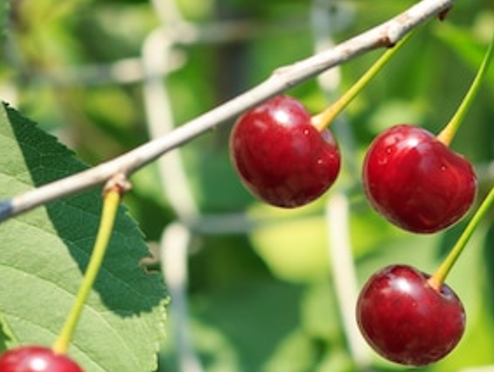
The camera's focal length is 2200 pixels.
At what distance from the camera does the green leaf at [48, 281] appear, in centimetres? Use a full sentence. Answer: The green leaf at [48, 281] sits 36.9 cm from the camera.
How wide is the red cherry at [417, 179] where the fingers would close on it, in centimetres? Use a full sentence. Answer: Width-wise, the red cherry at [417, 179] comes in at 2.0 cm.
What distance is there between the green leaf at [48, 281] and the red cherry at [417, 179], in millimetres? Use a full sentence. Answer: The vector from the green leaf at [48, 281] to the red cherry at [417, 179] has a length of 64 mm.
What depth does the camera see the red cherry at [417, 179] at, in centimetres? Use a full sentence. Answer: The range from the camera to the red cherry at [417, 179] is 36.8 cm.
